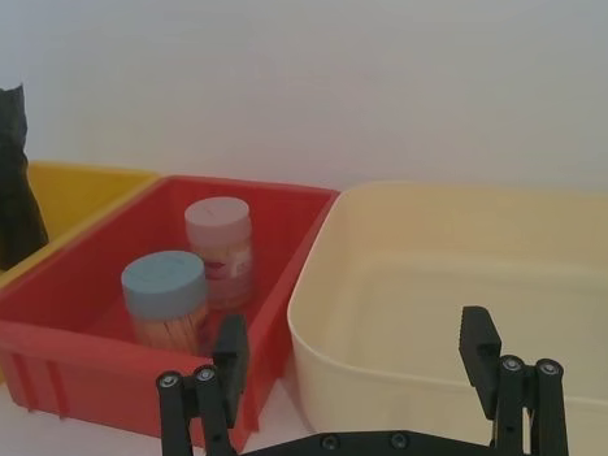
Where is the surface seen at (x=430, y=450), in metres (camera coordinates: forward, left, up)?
(0.111, -0.028, -0.048)

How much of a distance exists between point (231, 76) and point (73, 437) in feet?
1.13

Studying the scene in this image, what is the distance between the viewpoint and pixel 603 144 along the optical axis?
432 millimetres

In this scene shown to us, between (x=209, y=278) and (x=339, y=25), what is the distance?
251mm

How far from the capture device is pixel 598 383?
1.103 ft

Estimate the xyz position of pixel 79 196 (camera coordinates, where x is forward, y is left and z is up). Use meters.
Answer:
(0.529, 0.227, 0.032)

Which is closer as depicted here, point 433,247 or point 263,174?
point 433,247

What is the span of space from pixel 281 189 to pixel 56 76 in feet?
0.98

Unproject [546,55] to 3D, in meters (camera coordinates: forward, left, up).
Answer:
(0.410, -0.203, 0.145)

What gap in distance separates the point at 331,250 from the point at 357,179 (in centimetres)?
14.9

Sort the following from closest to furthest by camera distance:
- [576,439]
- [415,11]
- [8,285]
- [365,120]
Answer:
1. [576,439]
2. [8,285]
3. [415,11]
4. [365,120]

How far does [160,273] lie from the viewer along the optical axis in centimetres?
31.2

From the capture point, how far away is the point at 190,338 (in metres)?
0.32

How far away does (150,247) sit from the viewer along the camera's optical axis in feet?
1.53

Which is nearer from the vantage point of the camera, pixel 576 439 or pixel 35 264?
pixel 576 439

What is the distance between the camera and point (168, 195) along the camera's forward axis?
49.0cm

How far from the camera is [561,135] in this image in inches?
17.30

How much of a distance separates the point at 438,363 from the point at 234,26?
1.156 feet

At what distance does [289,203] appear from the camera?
46.2cm

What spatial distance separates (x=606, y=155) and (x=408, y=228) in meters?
0.19

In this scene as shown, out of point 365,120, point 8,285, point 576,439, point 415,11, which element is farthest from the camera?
point 365,120

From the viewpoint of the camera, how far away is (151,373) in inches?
10.41

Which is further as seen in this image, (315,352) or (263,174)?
(263,174)
